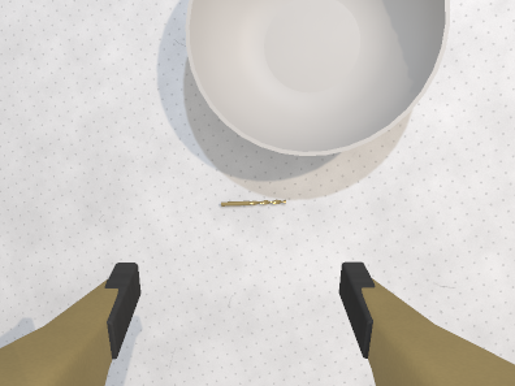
Operator: Is the bowl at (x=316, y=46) positioned less than 10 centimetres from the arm's fingertips?
Options: No | Yes
Robot: No
Operator: vertical gripper-frame offset to pixel (x=493, y=283)?
Options: 10 centimetres down | 10 centimetres up
Robot: 10 centimetres down
Operator: how far ahead of the gripper tips is the drill bit along its axis
Options: 9 centimetres | 20 centimetres | 42 centimetres
Robot: 20 centimetres
Operator: Pixel (x=100, y=208) sits on which side of the fingers, left or right?
Options: right | left
Robot: left
Operator: How far should I advance the hand so its fingertips are level with pixel (x=493, y=283)?
Options: 104 centimetres | 29 centimetres | 15 centimetres | 54 centimetres
Robot: 15 centimetres
Operator: How far to go forward till I'm level with pixel (x=100, y=208)?
Options: 16 centimetres | 11 centimetres | 22 centimetres | 8 centimetres
Robot: 22 centimetres
